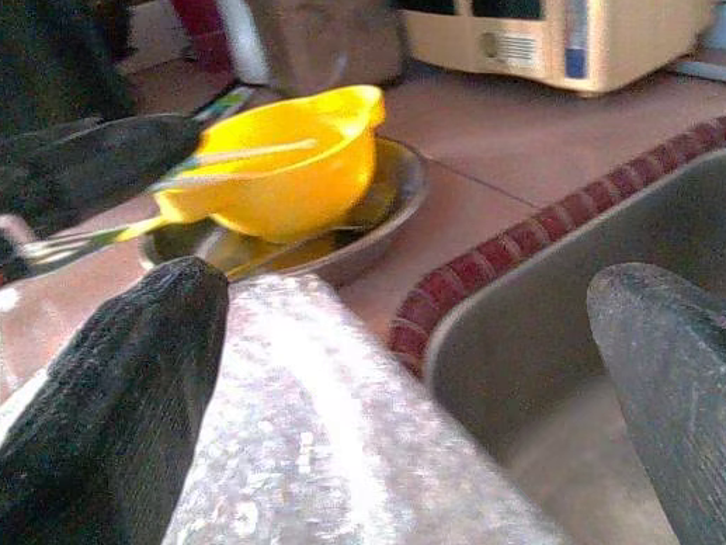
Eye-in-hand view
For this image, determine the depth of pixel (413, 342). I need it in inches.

9.9

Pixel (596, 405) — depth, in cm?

35.6

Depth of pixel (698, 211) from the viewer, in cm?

34.4

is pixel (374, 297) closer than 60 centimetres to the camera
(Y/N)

Y

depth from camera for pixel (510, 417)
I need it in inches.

13.0

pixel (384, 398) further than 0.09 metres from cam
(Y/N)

Y

